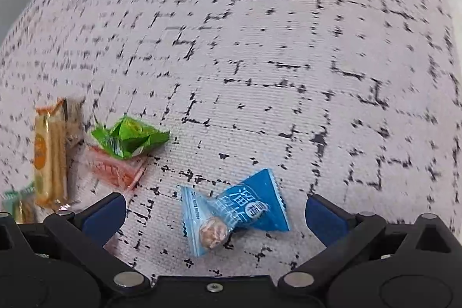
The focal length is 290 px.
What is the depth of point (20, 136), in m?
0.296
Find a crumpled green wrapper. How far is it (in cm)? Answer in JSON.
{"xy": [129, 138], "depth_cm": 19.6}
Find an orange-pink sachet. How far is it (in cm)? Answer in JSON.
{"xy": [113, 169], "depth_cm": 20.9}
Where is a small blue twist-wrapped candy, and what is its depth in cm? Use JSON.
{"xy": [234, 212], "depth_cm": 15.6}
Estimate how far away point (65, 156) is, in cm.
24.0
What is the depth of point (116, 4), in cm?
33.2
